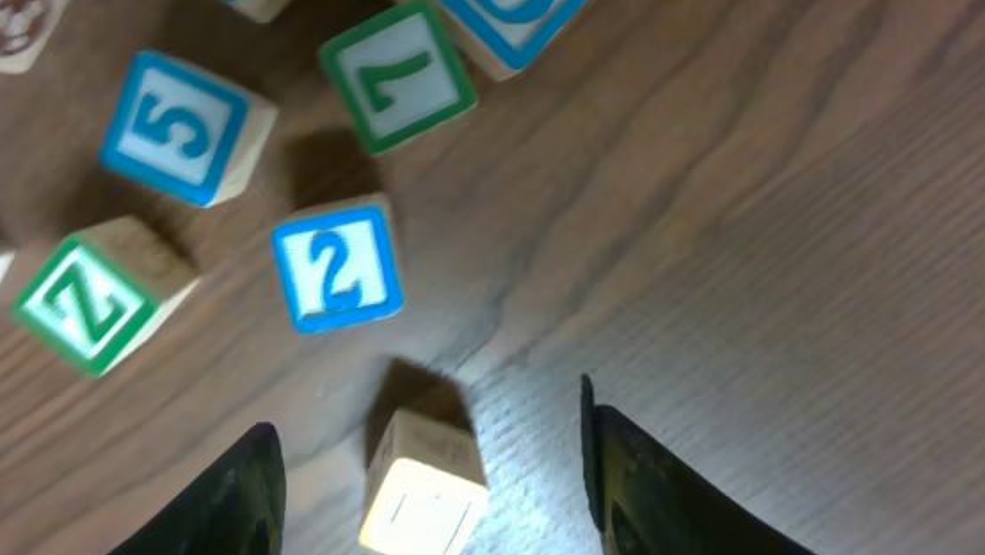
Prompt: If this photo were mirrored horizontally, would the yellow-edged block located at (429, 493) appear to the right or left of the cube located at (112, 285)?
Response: Left

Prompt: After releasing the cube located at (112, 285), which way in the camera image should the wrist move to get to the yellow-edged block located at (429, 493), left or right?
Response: Right

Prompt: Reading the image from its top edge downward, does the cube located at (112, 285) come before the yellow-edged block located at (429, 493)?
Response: Yes

